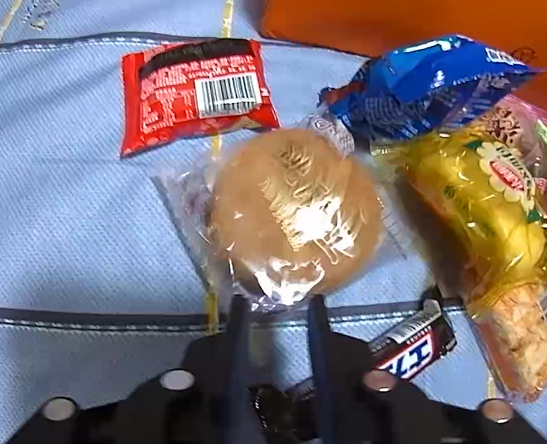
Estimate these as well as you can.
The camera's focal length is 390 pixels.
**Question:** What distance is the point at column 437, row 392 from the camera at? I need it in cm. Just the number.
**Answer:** 19

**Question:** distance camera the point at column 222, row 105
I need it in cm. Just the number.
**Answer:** 19

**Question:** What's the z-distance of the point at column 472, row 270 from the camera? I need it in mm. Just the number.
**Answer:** 192

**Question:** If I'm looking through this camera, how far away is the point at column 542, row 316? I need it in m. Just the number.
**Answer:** 0.17

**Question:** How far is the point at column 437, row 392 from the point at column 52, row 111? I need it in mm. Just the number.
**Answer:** 270

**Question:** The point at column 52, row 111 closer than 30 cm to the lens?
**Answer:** yes

